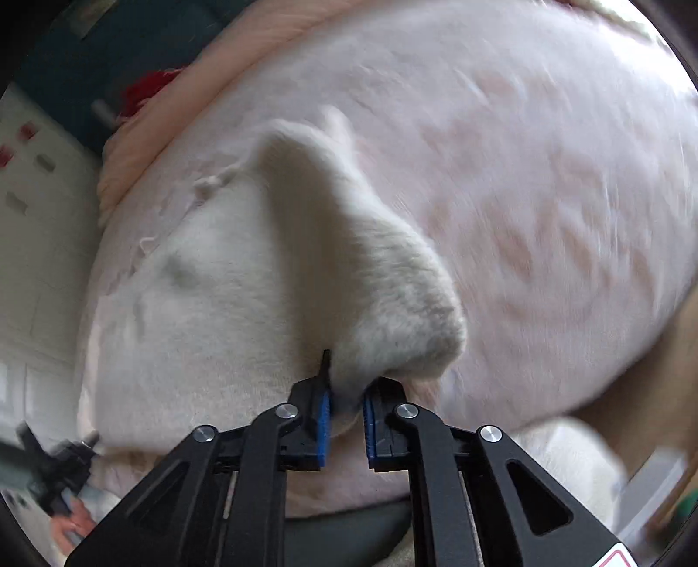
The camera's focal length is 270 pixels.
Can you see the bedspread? yes
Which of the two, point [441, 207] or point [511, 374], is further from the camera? point [441, 207]
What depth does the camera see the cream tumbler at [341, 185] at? no cream tumbler visible
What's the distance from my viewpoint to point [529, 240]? about 0.120 m
